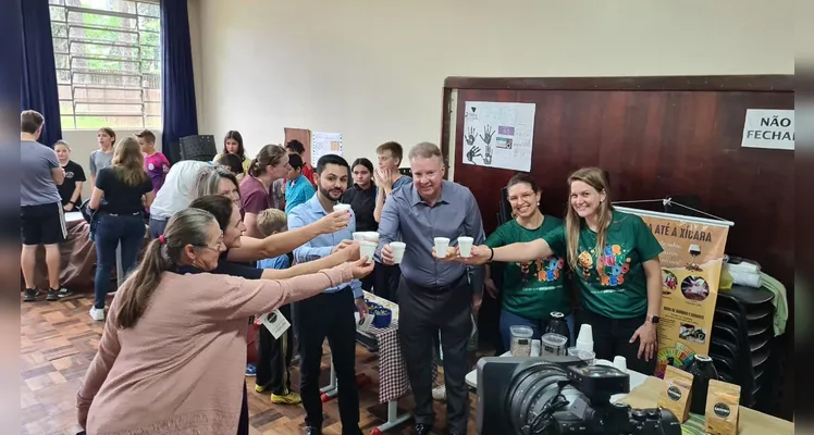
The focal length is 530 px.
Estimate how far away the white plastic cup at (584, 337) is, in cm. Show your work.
Edge pixels: (586, 323), (584, 349)
Actual span ≈ 9.6 cm
Span in pixels = √((586 − 584)² + (349 − 323)²) = 26 px
Depth = focal length × actual span / span in pixels = 530 × 9.6 / 26 = 195.7 cm
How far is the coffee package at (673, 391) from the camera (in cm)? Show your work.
Edge pixels: (690, 373), (680, 422)
Actual span ≈ 15.8 cm
Span in pixels = √((690 − 680)² + (422 − 373)²) = 50 px
Depth = focal length × actual span / span in pixels = 530 × 15.8 / 50 = 167.5 cm
